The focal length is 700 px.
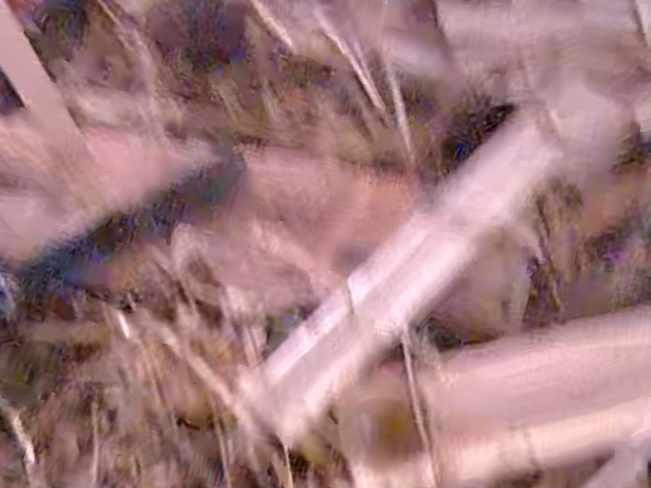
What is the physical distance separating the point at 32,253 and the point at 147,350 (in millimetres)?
121

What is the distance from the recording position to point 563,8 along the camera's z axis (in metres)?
0.612

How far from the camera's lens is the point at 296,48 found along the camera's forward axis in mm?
622

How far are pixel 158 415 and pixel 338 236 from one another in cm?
18.7

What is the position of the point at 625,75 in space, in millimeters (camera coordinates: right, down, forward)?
(247, -139, 588)

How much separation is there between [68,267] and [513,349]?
13.32 inches

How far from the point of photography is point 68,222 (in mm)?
546

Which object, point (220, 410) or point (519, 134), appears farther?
point (519, 134)

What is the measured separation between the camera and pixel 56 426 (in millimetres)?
528

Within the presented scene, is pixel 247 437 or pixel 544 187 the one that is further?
pixel 544 187

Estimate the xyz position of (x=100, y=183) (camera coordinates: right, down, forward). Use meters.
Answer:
(-0.178, -0.048, 0.552)

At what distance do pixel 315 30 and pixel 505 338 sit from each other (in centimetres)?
31.1

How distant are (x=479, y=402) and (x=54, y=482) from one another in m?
0.318

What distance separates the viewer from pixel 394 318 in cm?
49.9

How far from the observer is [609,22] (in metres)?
0.621

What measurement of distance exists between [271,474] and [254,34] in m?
0.369

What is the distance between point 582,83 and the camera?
1.975ft

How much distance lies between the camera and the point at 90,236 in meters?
0.543

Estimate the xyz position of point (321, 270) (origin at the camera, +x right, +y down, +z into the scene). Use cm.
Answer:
(-0.3, 2.0, 52.2)

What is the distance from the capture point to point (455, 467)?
48.0 cm
